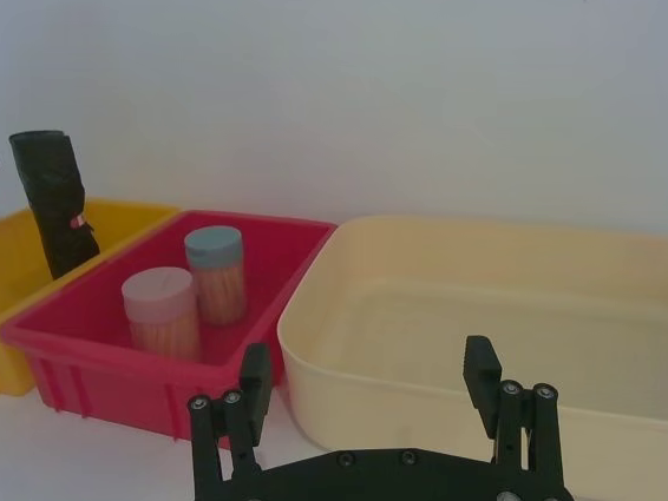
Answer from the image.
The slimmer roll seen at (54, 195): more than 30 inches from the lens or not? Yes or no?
No
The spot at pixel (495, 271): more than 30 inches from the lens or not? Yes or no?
No
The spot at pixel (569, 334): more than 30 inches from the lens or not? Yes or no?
No
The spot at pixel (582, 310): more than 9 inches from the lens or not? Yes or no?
Yes
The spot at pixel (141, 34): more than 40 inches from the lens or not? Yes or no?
No
